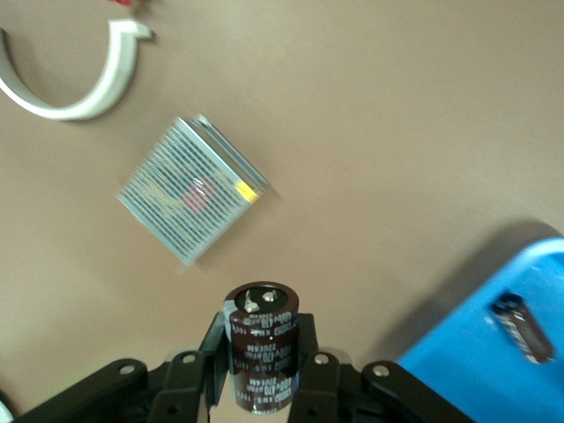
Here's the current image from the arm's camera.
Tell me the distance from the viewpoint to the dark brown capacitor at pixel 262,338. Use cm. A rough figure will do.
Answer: 13 cm
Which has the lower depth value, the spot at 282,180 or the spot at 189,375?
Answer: The spot at 189,375
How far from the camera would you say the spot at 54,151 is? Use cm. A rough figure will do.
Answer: 39 cm
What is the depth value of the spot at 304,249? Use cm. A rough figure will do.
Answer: 36 cm
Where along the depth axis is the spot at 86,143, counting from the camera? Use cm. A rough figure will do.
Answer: 38 cm
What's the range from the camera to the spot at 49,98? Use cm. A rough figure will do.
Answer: 37 cm
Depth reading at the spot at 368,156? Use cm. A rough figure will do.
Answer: 33 cm
